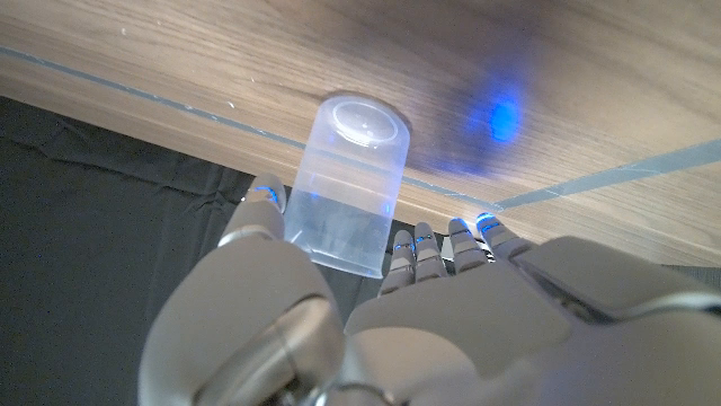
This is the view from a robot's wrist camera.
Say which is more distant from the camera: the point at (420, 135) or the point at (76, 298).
the point at (76, 298)

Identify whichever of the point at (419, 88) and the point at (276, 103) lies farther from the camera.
the point at (276, 103)

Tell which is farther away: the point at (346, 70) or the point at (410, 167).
the point at (410, 167)

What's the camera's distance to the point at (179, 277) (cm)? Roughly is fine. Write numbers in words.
sixty centimetres

